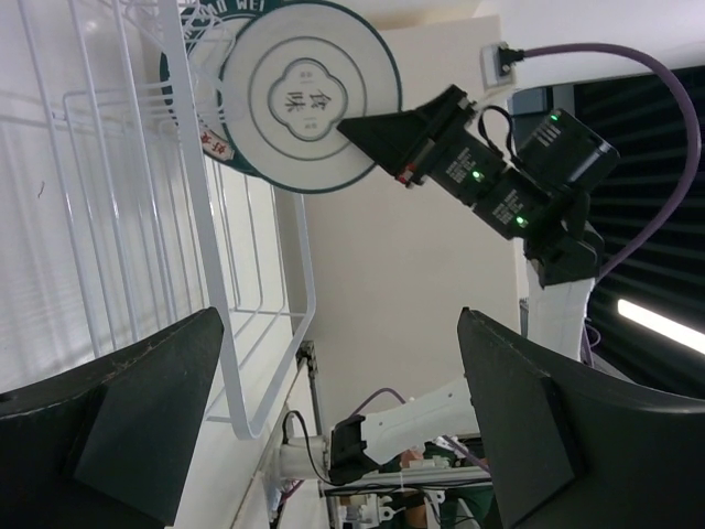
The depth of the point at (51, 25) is 0.291 m.
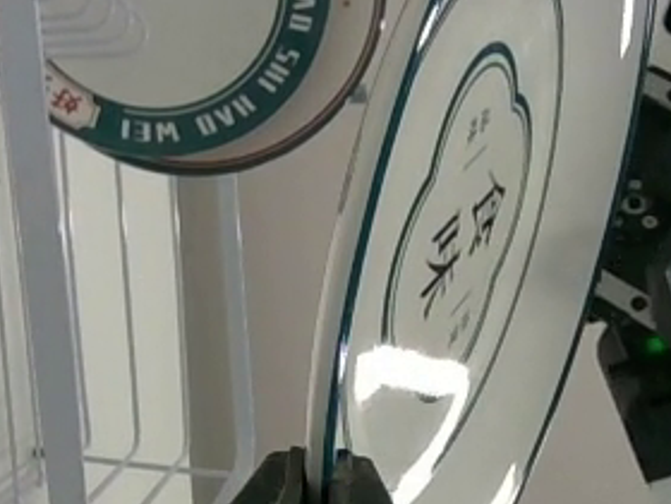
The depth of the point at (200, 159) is 0.483 m.
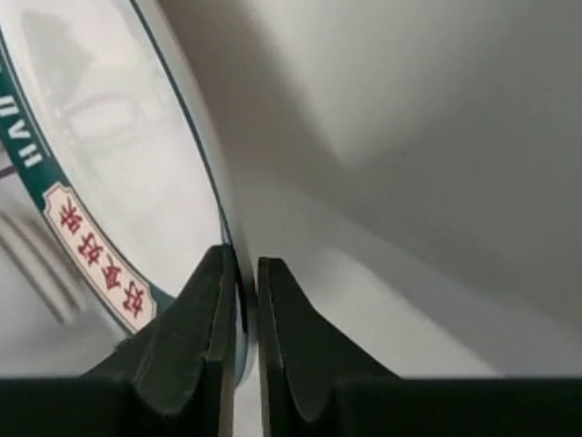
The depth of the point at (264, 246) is 0.198 m.
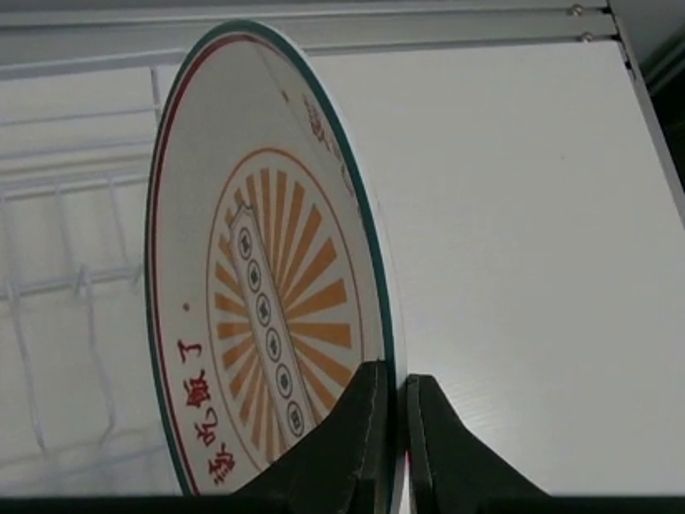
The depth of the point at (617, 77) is 0.566 m.
